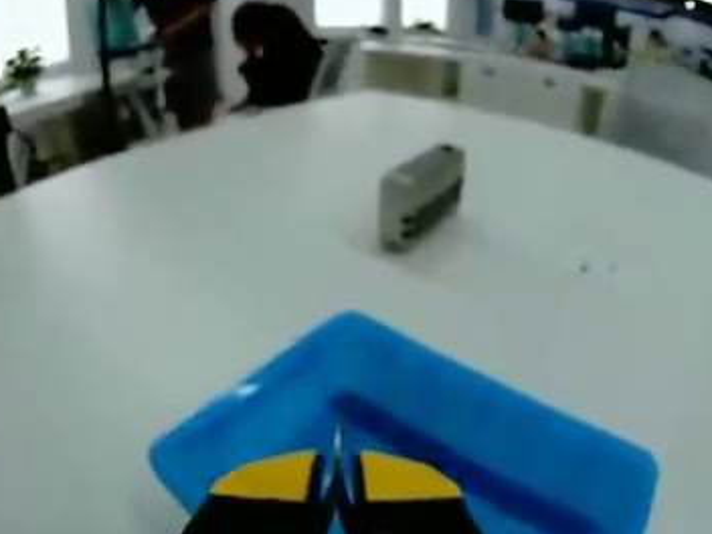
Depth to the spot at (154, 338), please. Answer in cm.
The camera is 26.9 cm from the spot at (154, 338).

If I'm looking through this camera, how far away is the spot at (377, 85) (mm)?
Its depth is about 3091 mm.

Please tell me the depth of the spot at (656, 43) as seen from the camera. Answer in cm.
It's 337.2 cm away.

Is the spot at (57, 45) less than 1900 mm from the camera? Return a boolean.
False

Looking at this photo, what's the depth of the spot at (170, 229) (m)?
That's 0.400 m.

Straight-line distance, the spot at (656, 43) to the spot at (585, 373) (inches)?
Roughly 201.8 in.

